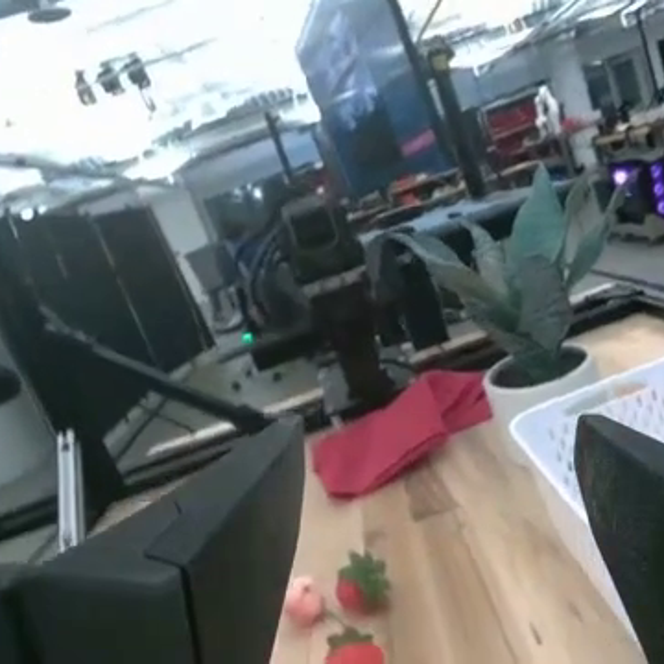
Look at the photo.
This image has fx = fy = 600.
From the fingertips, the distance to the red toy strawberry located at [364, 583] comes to 32.7 centimeters.
